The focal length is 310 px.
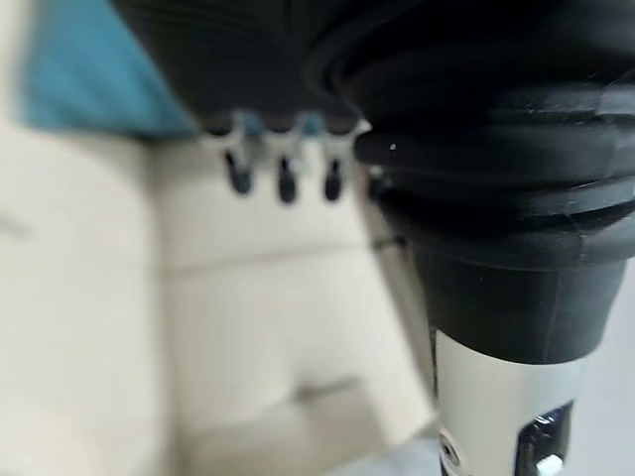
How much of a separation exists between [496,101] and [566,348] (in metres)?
0.075

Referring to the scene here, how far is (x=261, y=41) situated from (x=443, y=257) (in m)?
0.071

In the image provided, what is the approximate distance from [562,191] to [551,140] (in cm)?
1.3

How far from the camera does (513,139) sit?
6.1cm

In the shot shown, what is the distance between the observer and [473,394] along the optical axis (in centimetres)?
10.9

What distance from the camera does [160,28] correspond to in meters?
0.078

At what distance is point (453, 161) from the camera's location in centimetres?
6.7

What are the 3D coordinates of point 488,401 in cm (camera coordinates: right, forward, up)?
(5.6, 10.7, -5.0)

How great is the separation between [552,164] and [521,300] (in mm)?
40

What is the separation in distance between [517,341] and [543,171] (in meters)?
0.054

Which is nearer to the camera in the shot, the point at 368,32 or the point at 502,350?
the point at 368,32

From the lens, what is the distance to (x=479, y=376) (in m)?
0.104

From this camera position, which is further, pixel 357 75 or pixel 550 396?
pixel 550 396

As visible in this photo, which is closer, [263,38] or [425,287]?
[263,38]

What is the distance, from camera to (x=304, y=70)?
7.4 centimetres

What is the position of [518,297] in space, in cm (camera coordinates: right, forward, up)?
(5.3, 8.5, -1.2)

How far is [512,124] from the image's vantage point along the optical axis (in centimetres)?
6.2

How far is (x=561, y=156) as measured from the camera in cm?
6.1

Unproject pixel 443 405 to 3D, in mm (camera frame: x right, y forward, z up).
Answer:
(47, 124, -60)

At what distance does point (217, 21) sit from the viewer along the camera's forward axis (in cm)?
6.8

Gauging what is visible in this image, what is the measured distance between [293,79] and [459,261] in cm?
8.3
